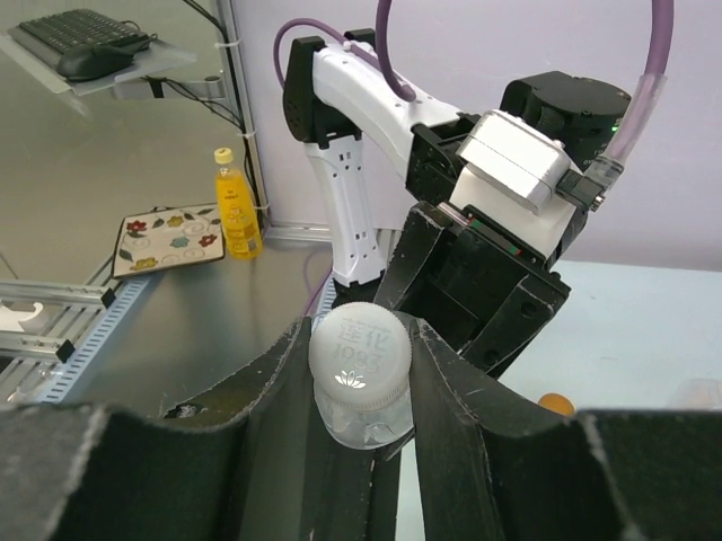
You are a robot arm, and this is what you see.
Question: If my eyes are on the white cap at column 359, row 352 and I'm where the camera is, should I glance right or left to spot the small slim bottle at column 241, row 231?
a) right b) left
Answer: b)

Question: Starting above the small slim bottle at column 241, row 231, does the gripper need to move right in the image to reach the white cap at column 359, row 352?
a) no b) yes
Answer: b)

Question: If a flash went off at the camera, which object would its light reach last, the small slim bottle at column 241, row 231 or the white cap at column 359, row 352?
a) the small slim bottle b) the white cap
Answer: a)

Question: If a horizontal line sweeps up the photo from its bottom edge, which would it touch first, the white cap at column 359, row 352 or the small slim bottle at column 241, row 231?
a) the small slim bottle b) the white cap
Answer: b)

